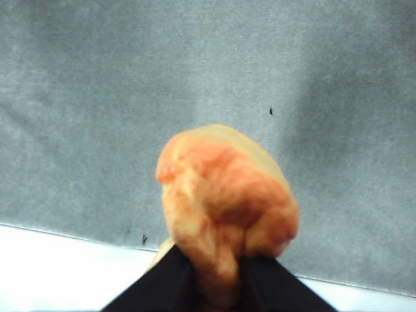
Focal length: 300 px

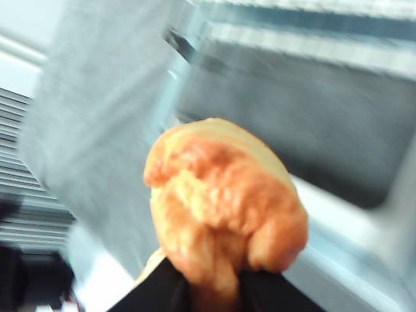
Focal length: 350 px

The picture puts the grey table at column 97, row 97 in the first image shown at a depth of 29.6 centimeters.
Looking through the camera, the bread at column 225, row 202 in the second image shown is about 8.6 centimeters away.
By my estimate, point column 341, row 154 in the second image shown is 27.4 centimeters from the camera.
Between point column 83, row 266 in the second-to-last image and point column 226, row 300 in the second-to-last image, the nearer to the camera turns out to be point column 226, row 300 in the second-to-last image.
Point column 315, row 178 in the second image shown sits 28.3 centimeters from the camera.
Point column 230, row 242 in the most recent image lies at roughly 8.7 centimeters from the camera.
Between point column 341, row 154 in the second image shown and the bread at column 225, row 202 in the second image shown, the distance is 21.3 centimeters.
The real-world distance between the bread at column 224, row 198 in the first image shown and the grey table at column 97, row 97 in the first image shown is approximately 24.7 centimeters.
